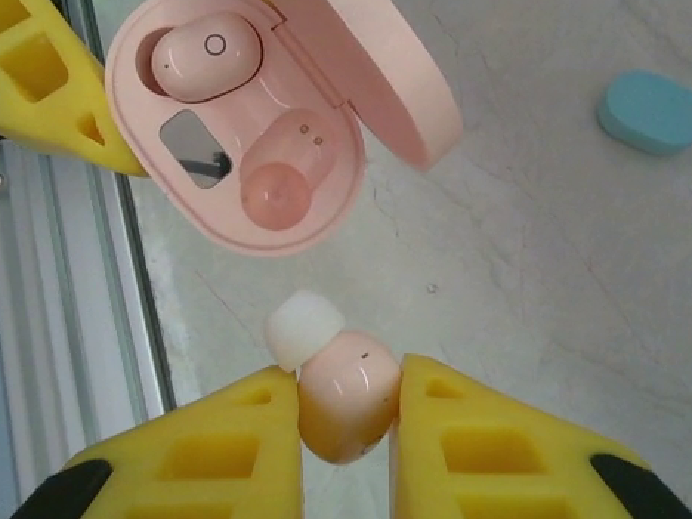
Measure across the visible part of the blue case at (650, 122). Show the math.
Physical size ≈ 4.5 cm
Endpoints: (637, 150), (670, 80)
Size in pixels = √((670 - 637)² + (150 - 80)²) = 77 px
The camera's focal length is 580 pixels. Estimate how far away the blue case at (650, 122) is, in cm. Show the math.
Depth = focal length · physical size / size in pixels = 580 · 4.5 / 77 = 33.9 cm
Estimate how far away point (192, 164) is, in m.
0.114
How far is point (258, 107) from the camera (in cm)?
11.7
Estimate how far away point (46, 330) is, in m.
0.349
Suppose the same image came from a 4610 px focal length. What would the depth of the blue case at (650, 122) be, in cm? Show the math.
Depth = focal length · physical size / size in pixels = 4610 · 4.5 / 77 = 269.4 cm
